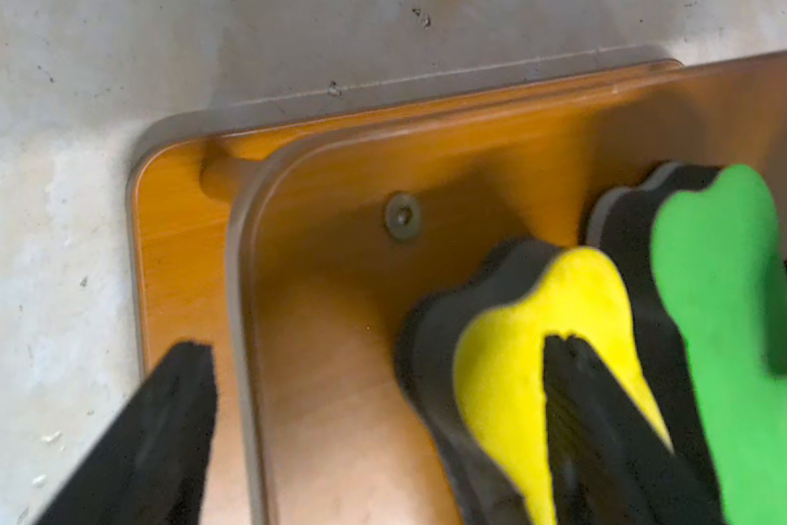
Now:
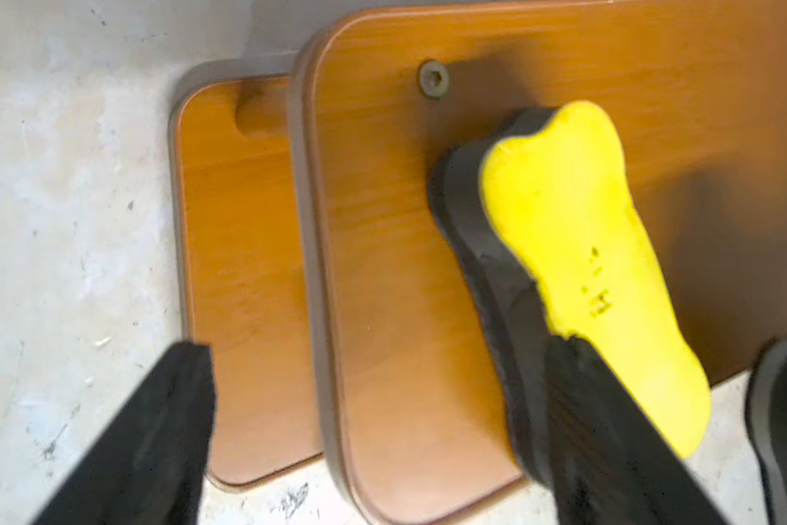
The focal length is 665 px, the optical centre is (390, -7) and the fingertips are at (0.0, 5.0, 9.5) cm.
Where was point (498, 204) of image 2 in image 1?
[476, 403]
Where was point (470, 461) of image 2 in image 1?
out of view
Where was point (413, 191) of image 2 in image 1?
[378, 358]
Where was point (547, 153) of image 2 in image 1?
[536, 325]
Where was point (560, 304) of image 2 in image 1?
out of view
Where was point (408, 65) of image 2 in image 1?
[372, 201]
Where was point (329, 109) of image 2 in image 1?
[274, 271]
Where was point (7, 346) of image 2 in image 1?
out of view
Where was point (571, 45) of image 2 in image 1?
[566, 150]
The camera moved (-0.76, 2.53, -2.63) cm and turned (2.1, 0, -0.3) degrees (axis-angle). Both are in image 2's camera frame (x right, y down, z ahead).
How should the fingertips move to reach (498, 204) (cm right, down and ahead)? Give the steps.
In image 1: (476, 403)
Lens distortion: small
With the camera's turn undone = (476, 403) rotated by (-2.1, 0, 0.3) degrees = (476, 438)
Parallax in y = 438 - 204 = 234 px
Pixels from centre = 438 - (-7) = 445 px
Depth = (focal length * move down - pixels from centre * move ahead) / parallax = (665 * 2.53 - 445 * (-2.63)) / 234 = (1682.45 - (-1170.35)) / 234 = 2852.8 / 234 = 12.2 cm
Right of the camera ≈ 2.0 cm
Down from the camera ≈ 3.6 cm
Offset = (right, down, depth) - fingertips = (2.0, 3.6, 12.2) - (0.0, 5.0, 9.5) = (2.0, -1.4, 2.7) cm
Is that point where the fingertips would close? no
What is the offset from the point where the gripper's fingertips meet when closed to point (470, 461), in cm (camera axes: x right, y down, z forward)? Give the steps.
In image 1: out of view, so can't triangulate
Estimated depth ≈ 13.5 cm
Right of the camera ≈ 1.6 cm
Down from the camera ≈ 8.9 cm
Offset = (right, down, depth) - fingertips = (1.6, 8.9, 13.5) - (0.0, 5.0, 9.5) = (1.6, 3.9, 4.0) cm
Is that point where the fingertips would close? no
